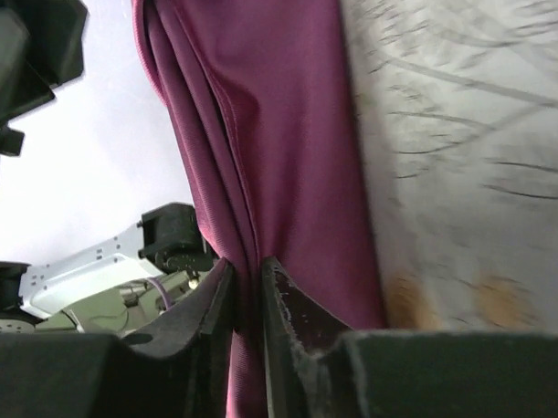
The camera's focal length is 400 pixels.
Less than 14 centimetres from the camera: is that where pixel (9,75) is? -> No
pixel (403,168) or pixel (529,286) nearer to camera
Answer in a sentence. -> Between pixel (403,168) and pixel (529,286), the one closer to the camera is pixel (529,286).
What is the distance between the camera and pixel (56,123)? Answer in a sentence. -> Looking through the camera, pixel (56,123) is about 69.1 centimetres away.
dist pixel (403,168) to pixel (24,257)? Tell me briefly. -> Straight-line distance, pixel (403,168) to pixel (24,257): 89.5 centimetres.
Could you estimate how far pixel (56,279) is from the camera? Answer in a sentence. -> The z-distance from the camera to pixel (56,279) is 49.2 centimetres.
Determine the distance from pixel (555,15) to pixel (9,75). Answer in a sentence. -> Pixel (555,15) and pixel (9,75) are 24.8 centimetres apart.
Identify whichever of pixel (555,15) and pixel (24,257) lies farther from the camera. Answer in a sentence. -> Between pixel (555,15) and pixel (24,257), the more distant from the lens is pixel (24,257).
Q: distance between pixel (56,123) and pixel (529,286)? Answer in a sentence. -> The distance of pixel (56,123) from pixel (529,286) is about 77.7 centimetres.
